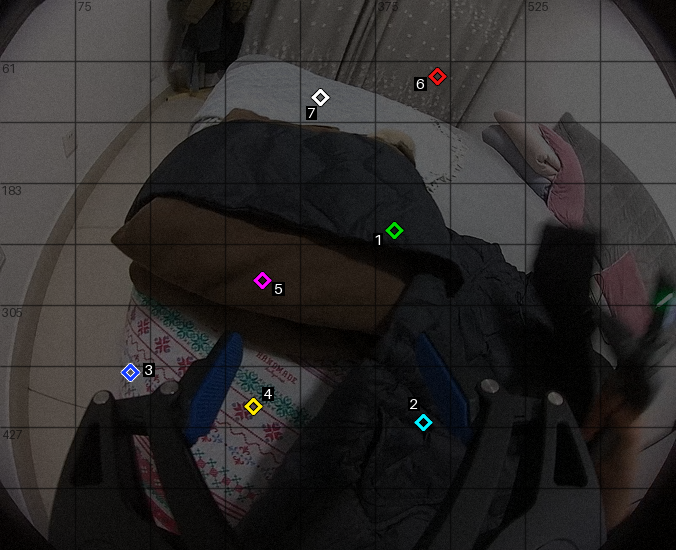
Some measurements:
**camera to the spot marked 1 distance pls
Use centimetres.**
Approximately 18.2 centimetres.

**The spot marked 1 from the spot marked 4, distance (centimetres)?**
Approximately 17.0 centimetres.

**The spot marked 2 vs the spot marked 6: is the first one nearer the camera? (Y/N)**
Y.

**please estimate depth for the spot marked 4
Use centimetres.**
Approximately 17.3 centimetres.

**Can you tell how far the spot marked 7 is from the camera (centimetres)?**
Approximately 67.2 centimetres.

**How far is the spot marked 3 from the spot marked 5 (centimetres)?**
Approximately 14.0 centimetres.

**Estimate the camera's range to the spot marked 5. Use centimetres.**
Approximately 16.2 centimetres.

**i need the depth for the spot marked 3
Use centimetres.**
Approximately 15.2 centimetres.

